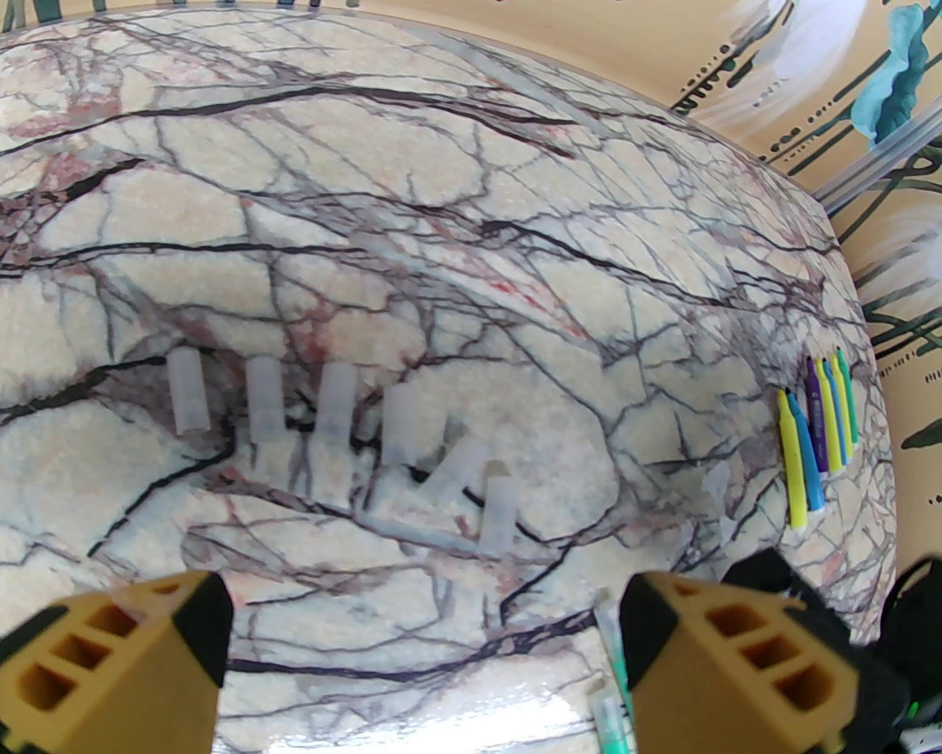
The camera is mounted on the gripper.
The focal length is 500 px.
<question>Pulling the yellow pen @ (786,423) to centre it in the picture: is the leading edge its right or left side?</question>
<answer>left</answer>
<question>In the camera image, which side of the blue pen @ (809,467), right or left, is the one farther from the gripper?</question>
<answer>right</answer>
